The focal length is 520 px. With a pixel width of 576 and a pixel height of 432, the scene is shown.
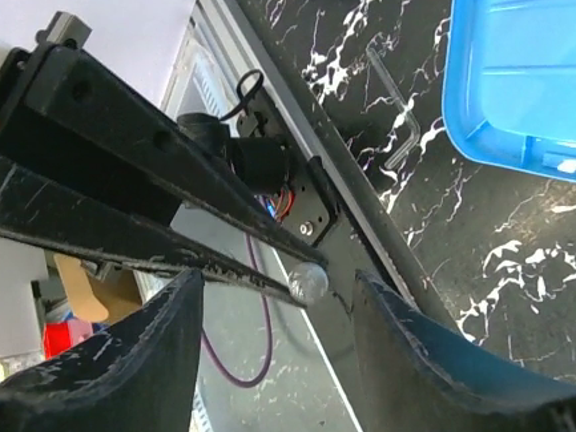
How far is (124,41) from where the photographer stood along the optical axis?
72.9 cm

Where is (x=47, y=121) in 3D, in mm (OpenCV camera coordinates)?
(-78, -30, 166)

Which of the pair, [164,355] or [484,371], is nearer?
[484,371]

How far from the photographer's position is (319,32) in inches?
20.16

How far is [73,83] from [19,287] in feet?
7.086

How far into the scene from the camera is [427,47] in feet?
1.329

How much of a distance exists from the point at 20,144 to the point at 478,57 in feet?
1.002

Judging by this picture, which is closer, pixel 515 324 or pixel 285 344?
pixel 515 324

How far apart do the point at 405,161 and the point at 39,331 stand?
2.031 metres

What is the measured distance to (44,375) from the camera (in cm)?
7.3

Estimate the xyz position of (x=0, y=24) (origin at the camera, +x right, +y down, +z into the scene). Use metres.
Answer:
(-0.356, -0.237, 0.636)

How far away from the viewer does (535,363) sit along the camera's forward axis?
1.156ft

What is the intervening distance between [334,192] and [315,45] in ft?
0.484

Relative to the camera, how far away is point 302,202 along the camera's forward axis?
542mm

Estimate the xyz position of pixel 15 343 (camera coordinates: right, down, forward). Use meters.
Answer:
(-1.065, 0.499, 2.018)

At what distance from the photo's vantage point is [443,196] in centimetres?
40.4

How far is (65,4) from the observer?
649mm

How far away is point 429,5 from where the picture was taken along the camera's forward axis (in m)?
0.401

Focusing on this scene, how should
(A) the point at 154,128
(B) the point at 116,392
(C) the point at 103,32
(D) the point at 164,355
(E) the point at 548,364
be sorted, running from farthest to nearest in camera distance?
(C) the point at 103,32 > (E) the point at 548,364 > (A) the point at 154,128 > (D) the point at 164,355 > (B) the point at 116,392

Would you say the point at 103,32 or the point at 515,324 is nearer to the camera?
the point at 515,324

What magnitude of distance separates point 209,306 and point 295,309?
0.722 feet

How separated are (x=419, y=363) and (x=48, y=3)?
703 millimetres

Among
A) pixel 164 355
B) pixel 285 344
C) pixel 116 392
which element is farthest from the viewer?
pixel 285 344
